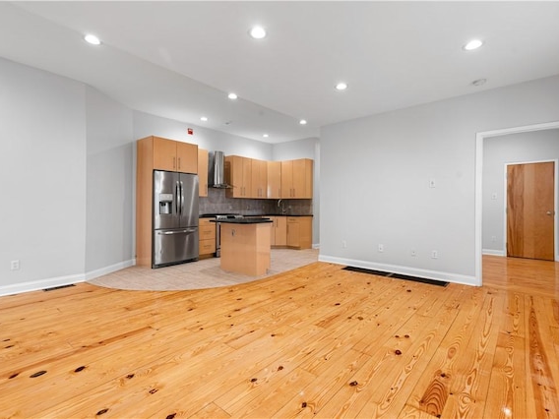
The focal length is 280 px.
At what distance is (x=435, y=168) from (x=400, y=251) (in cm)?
146

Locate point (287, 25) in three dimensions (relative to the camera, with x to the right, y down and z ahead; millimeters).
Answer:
(75, -1684, 2528)

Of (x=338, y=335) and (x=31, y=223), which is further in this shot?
(x=31, y=223)

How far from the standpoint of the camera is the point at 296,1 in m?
2.24

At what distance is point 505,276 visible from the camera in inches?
179

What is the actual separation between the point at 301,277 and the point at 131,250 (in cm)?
325

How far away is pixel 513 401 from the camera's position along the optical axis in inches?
63.5

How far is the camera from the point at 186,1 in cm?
224

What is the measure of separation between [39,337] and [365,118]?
533 cm

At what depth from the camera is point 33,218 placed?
3.65 metres

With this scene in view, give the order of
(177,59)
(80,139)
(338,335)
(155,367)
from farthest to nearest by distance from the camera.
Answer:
1. (80,139)
2. (177,59)
3. (338,335)
4. (155,367)

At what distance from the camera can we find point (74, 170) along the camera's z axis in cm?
401

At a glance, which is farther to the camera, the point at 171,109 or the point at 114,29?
the point at 171,109

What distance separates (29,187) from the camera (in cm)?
360

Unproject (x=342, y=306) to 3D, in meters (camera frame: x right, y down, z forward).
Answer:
(0.72, 1.11, 3.17)

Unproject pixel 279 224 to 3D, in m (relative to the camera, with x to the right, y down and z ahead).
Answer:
(-0.02, 0.41, 7.47)

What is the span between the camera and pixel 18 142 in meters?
3.52

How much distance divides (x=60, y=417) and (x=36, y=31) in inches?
139

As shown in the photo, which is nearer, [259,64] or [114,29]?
[114,29]

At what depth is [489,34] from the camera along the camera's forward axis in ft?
8.72

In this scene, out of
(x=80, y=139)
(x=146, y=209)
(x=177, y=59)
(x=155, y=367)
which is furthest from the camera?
(x=146, y=209)

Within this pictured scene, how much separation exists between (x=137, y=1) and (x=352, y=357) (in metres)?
3.28

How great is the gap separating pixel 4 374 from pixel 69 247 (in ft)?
8.21
